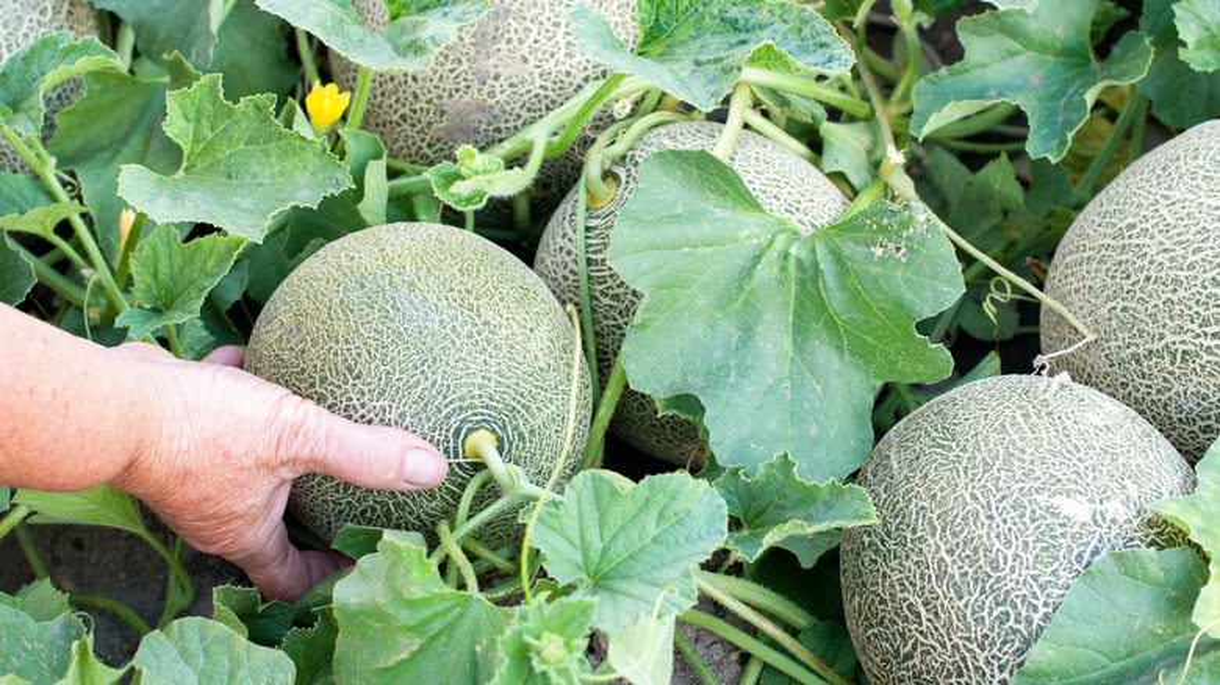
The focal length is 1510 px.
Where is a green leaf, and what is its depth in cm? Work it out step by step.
Position in the image: (776, 313)
Opposite edges: (610, 241), (939, 379)
Size in pixels = sqrt((939 - 610)**2 + (379 - 241)**2) = 357 px
Physical size ~ 13.6 cm
Depth = focal length * physical size / size in pixels = 1510 * 13.6 / 357 = 57.5 cm
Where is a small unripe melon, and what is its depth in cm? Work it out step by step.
Position in the image: (424, 365)
Opposite edges: (271, 296), (587, 433)
Size in pixels = sqrt((587 - 271)**2 + (433 - 296)**2) = 344 px
Physical size ~ 13.0 cm
Depth = focal length * physical size / size in pixels = 1510 * 13.0 / 344 = 57.1 cm
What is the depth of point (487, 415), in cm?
56.0
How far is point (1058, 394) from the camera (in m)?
0.572
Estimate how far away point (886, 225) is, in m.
0.574
